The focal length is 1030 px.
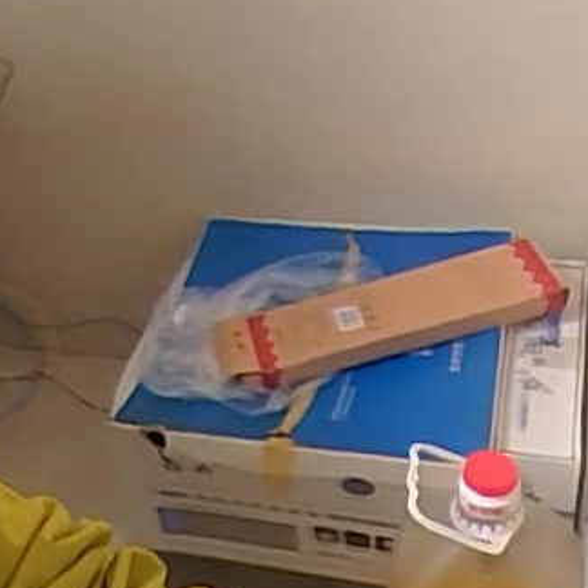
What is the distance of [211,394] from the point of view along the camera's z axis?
1.012 m

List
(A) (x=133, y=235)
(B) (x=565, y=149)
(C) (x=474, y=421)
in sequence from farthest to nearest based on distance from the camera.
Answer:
1. (A) (x=133, y=235)
2. (B) (x=565, y=149)
3. (C) (x=474, y=421)

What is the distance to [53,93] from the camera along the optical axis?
1373 mm

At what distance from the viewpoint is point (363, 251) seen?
116.5cm

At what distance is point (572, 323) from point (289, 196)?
421 mm

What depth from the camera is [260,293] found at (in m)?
1.112

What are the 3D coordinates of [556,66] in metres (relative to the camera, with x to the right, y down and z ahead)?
(0.281, -0.244, 1.128)

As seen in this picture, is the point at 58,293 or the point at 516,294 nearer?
the point at 516,294

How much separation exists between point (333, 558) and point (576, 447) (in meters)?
0.267

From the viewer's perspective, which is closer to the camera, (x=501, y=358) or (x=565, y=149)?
(x=501, y=358)

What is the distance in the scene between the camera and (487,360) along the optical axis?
1.024m

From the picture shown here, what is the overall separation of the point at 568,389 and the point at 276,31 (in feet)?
1.659

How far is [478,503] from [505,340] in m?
0.262

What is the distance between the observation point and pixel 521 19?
3.574 ft

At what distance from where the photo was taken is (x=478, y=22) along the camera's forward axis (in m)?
1.093

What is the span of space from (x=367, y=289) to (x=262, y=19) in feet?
1.079

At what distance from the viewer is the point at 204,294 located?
3.672ft

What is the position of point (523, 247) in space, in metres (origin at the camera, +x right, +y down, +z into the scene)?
(0.242, -0.049, 1.106)

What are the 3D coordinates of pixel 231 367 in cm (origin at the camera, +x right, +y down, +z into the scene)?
(-6.3, 7.4, 103.5)

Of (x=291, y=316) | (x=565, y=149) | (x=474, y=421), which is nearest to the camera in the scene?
(x=474, y=421)

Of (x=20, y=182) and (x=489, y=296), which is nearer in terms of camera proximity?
(x=489, y=296)

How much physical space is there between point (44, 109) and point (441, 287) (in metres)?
0.625

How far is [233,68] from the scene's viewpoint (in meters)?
1.220
